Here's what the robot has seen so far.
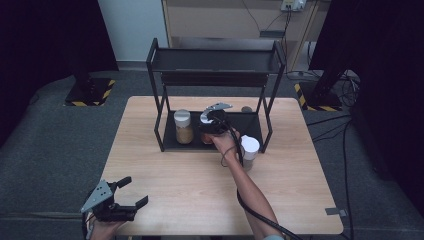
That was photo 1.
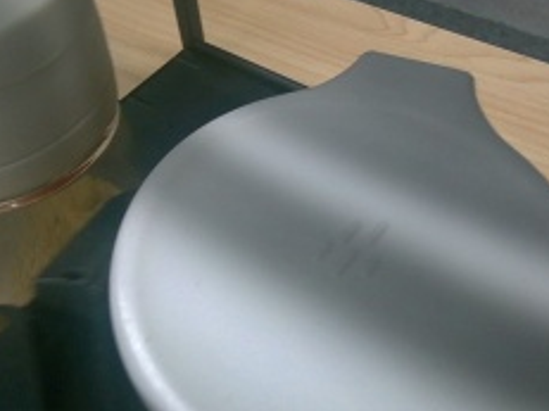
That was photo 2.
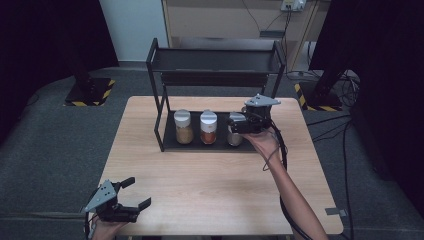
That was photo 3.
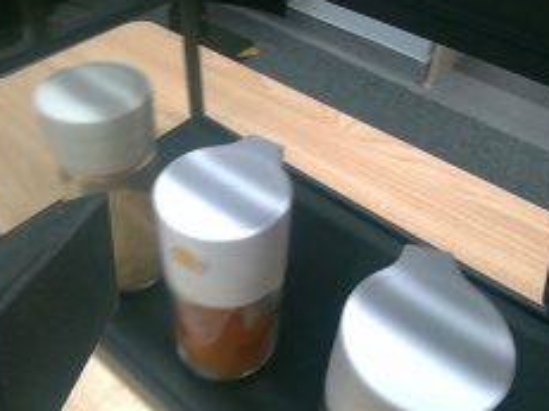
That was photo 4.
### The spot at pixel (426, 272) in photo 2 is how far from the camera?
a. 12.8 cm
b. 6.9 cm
b

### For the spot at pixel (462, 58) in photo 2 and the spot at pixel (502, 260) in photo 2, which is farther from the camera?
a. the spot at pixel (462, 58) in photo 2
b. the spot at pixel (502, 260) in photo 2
a

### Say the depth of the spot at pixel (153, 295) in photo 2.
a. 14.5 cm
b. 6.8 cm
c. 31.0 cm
b

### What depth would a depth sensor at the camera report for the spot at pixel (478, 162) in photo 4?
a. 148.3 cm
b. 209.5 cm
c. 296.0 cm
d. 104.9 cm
a

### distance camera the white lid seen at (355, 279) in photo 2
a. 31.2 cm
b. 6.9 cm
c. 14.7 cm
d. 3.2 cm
b

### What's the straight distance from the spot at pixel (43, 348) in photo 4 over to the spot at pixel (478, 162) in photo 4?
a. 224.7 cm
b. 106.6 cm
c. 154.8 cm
c

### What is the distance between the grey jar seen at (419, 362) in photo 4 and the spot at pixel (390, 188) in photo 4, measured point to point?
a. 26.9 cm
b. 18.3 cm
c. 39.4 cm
a

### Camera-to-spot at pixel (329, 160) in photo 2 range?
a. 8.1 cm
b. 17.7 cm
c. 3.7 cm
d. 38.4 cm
a

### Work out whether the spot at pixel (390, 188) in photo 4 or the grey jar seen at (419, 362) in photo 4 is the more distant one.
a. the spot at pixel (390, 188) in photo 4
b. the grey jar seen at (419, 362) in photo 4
a

